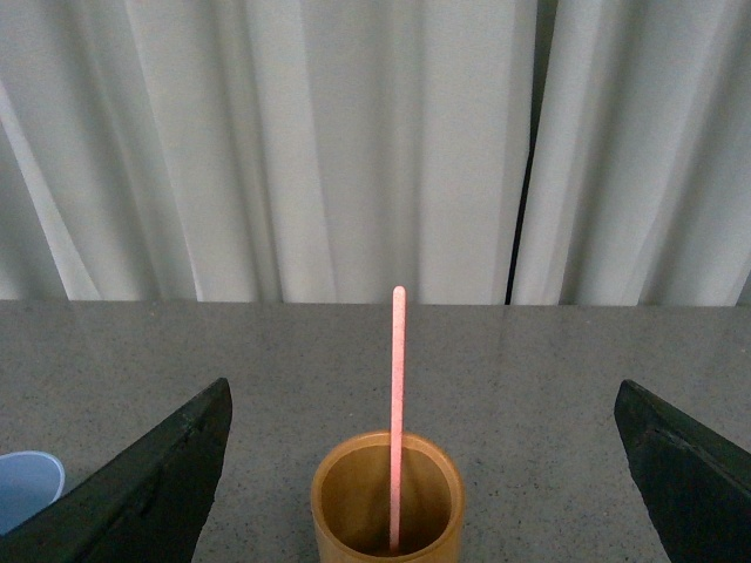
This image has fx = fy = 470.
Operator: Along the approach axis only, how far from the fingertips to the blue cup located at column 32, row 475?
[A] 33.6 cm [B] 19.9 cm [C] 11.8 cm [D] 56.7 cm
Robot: [C]
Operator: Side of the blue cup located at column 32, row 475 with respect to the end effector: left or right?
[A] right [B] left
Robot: [B]
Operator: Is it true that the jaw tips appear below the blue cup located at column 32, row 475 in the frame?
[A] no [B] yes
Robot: [A]
